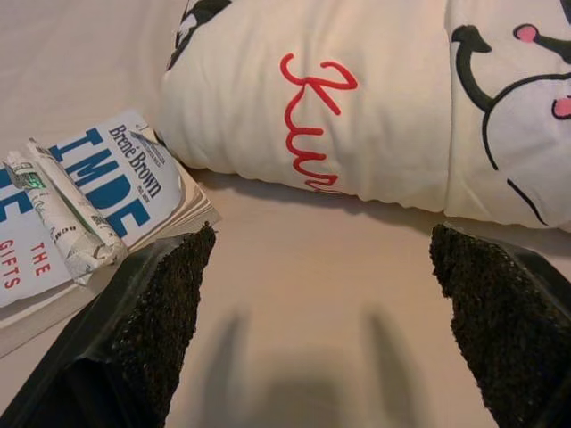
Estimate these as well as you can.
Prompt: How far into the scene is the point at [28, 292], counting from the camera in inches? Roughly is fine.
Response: Roughly 8 in

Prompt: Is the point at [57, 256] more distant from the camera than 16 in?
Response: No

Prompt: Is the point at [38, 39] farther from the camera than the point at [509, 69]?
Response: Yes

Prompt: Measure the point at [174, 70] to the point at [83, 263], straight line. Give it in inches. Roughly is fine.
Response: Roughly 5 in

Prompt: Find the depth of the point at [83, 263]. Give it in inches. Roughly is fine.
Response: Roughly 8 in

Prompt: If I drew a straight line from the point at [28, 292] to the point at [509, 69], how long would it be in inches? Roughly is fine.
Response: Roughly 10 in

